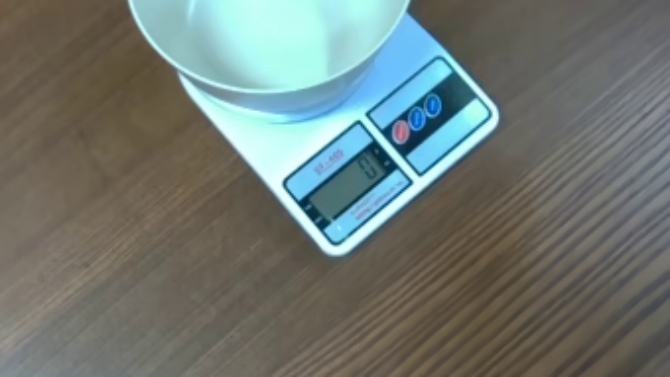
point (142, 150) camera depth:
44.5 cm.
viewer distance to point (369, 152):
42.4 cm.
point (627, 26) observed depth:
47.7 cm.
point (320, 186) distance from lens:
41.6 cm.
